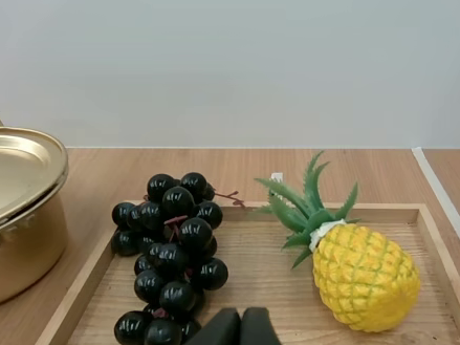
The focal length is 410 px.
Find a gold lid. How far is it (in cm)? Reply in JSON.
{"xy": [7, 167], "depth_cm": 30.4}
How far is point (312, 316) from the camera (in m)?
0.270
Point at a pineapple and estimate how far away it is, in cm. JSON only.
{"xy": [366, 279], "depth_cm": 22.5}
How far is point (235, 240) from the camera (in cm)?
33.2
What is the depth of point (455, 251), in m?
0.336
